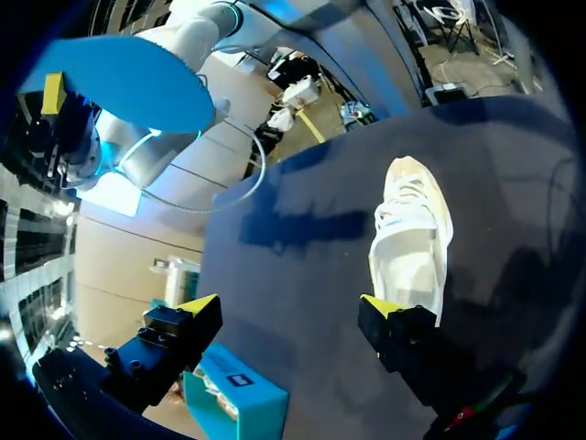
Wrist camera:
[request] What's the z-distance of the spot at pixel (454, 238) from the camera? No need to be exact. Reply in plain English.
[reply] The camera is separated from the spot at pixel (454, 238) by 0.2 meters.
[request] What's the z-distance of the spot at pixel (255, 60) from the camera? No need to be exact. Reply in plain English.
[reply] The camera is separated from the spot at pixel (255, 60) by 2.0 meters.
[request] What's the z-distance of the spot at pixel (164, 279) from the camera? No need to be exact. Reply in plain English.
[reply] The camera is separated from the spot at pixel (164, 279) by 1.8 meters.
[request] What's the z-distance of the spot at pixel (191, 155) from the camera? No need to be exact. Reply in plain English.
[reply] The camera is separated from the spot at pixel (191, 155) by 1.8 meters.
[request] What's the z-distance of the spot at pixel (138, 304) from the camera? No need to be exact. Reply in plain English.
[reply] The camera is separated from the spot at pixel (138, 304) by 1.6 meters.
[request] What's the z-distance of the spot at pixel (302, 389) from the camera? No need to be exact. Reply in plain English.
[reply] The camera is separated from the spot at pixel (302, 389) by 0.3 meters.
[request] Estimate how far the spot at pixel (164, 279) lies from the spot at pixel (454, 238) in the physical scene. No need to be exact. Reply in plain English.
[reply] From the spot at pixel (454, 238) to the spot at pixel (164, 279) it is 2.4 meters.
